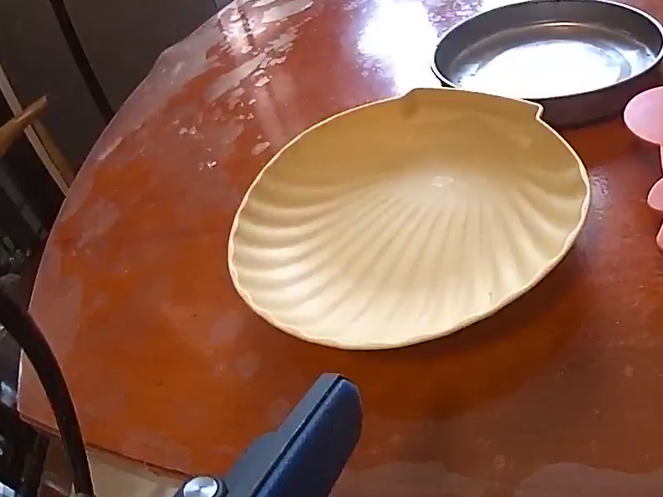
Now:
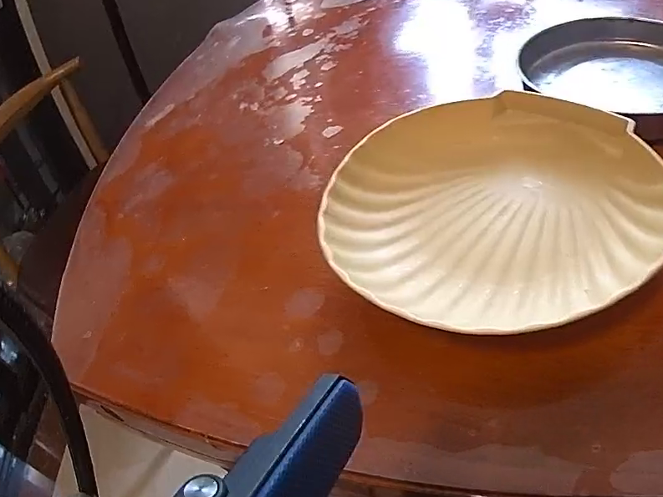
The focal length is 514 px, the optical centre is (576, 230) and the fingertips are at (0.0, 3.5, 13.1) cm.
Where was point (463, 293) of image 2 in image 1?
[367, 306]
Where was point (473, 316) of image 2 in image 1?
[371, 330]
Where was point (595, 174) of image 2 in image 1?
[507, 167]
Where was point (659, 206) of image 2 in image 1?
[567, 195]
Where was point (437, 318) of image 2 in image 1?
[332, 335]
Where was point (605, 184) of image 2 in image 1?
[517, 175]
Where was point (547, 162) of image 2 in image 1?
[459, 158]
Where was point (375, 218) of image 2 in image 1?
[284, 235]
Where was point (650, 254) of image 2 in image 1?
[553, 248]
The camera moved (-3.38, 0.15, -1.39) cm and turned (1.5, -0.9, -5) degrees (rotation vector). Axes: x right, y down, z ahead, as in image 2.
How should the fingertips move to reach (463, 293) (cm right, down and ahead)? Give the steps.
Match in image 1: (367, 306)
Lens distortion: too large to triangulate
Depth by eye ≈ 19.3 cm
Right of the camera = (x - centre x) × depth / focal length = (463 - 576) × 19.3 / 514 = -4.2 cm
Down from the camera = (y - centre y) × depth / focal length = (293 - 230) × 19.3 / 514 = 2.4 cm
From the fingertips = (right, down, depth) - fingertips = (-4.2, 2.4, 19.3) - (0.0, 3.5, 13.1) = (-4.2, -1.1, 6.2) cm
Would closing now pinch that exact spot? no
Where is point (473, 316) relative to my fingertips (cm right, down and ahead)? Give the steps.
Match in image 1: (371, 330)
Lens distortion: too large to triangulate
Depth by eye ≈ 17.9 cm
Right of the camera ≈ -3.7 cm
Down from the camera ≈ 3.1 cm
From the fingertips = (right, down, depth) - fingertips = (-3.7, 3.1, 17.9) - (0.0, 3.5, 13.1) = (-3.7, -0.4, 4.8) cm
Would closing now pinch that exact spot? no
